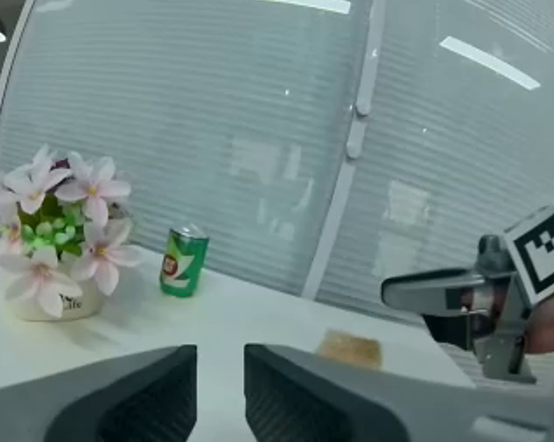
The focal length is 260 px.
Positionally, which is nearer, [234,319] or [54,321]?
[54,321]

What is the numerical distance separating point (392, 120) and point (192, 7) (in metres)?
0.562

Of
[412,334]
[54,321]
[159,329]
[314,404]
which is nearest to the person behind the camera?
[314,404]

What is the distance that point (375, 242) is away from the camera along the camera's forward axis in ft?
1.959

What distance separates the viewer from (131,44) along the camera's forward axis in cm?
54.1

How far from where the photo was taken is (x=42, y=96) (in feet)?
1.798

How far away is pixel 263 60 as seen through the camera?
55.5cm

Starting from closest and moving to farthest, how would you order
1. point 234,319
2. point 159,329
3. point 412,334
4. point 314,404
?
point 314,404
point 159,329
point 234,319
point 412,334

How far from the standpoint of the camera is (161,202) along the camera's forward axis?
595 mm

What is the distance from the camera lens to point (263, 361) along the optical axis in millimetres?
95

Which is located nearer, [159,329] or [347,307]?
[159,329]

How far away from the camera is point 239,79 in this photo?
22.05 inches

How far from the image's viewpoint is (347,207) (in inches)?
23.12

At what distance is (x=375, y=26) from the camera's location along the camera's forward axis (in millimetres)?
529

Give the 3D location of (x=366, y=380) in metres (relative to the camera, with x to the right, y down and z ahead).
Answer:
(0.030, 0.049, 0.075)

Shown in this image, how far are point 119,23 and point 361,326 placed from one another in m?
0.957

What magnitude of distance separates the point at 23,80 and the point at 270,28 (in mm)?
790

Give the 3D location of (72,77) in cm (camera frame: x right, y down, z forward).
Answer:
(-56.2, -42.0, 54.5)

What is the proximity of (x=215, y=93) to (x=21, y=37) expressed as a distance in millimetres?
775

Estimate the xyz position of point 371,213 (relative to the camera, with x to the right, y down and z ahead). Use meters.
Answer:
(0.213, -0.017, 0.591)

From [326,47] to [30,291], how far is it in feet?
2.262

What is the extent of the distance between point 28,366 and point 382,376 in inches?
10.89
